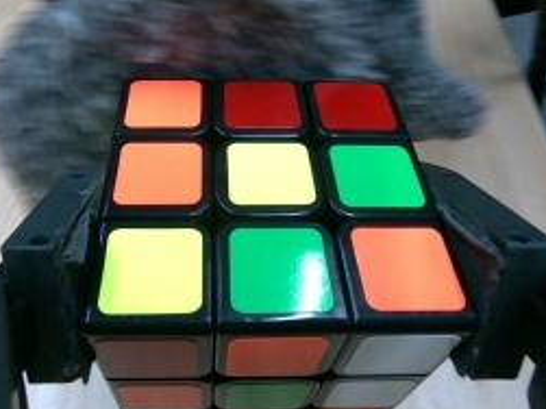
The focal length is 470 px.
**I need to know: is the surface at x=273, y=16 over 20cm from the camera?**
no

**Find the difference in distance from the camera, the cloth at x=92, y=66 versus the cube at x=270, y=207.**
2.4cm

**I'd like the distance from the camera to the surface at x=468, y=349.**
8.0cm

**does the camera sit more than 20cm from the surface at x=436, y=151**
yes

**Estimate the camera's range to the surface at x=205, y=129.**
9.5cm

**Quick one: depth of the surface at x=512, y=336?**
8.0cm

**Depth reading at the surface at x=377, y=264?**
8.1cm

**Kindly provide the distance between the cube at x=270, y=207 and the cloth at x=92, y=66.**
6.0cm

